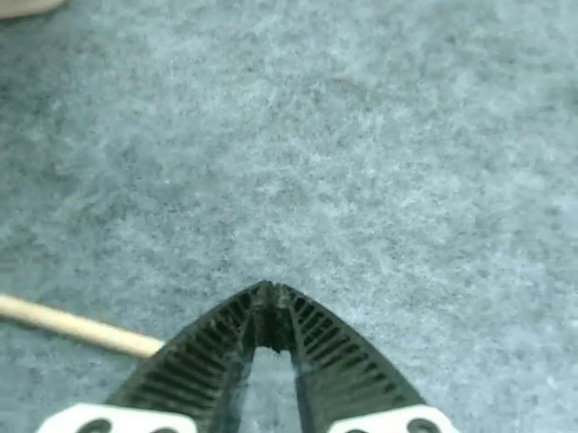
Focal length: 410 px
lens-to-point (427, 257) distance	140 mm
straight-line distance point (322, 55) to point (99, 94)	83 mm
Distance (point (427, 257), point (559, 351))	52 mm
